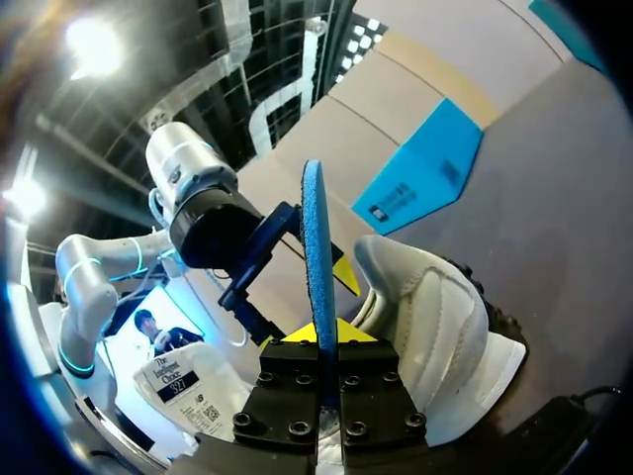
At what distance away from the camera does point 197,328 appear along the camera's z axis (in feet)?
4.87

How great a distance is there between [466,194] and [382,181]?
195 mm

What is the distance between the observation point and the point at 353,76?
1.61 meters

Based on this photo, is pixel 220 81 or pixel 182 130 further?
pixel 220 81

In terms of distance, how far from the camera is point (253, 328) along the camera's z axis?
0.18 m

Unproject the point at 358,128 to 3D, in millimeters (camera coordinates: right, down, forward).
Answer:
(270, -1116, 1787)

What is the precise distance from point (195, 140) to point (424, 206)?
17.08 inches

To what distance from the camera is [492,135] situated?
1.089 feet

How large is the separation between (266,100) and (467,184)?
5707 mm

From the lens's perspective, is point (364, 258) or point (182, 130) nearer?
point (364, 258)

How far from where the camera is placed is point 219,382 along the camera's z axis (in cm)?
10.4

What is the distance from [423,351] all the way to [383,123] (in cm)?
210.7

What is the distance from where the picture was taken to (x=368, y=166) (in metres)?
1.84

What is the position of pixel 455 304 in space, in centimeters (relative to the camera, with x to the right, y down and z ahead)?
(6.1, 3.0, 8.5)

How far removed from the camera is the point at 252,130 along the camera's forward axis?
4809 mm

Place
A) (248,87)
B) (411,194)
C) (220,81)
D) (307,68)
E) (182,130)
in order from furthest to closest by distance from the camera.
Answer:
(307,68), (248,87), (220,81), (411,194), (182,130)

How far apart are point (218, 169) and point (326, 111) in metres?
2.00

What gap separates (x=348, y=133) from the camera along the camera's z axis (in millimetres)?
1801

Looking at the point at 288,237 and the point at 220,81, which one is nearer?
the point at 288,237

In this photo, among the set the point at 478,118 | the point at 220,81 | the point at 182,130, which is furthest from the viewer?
the point at 220,81

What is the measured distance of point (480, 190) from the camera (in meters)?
0.27

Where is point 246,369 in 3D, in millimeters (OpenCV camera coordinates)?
(-772, 1161, 1550)

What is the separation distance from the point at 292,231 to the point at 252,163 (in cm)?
182.2
